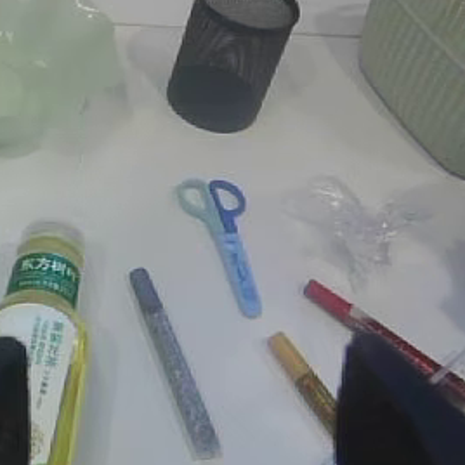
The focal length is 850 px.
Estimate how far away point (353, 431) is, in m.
0.110
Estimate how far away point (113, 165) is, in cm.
62.9
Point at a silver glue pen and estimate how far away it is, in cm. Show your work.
Position in the image: (167, 339)
Opposite edges: (134, 270), (210, 459)
Size in the image = sqrt((210 - 134)^2 + (459 - 270)^2) = 204 px
Physical size: about 12.7 cm
Distance = focal length * physical size / size in the image = 850 * 12.7 / 204 = 52.9 cm
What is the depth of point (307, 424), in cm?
51.1
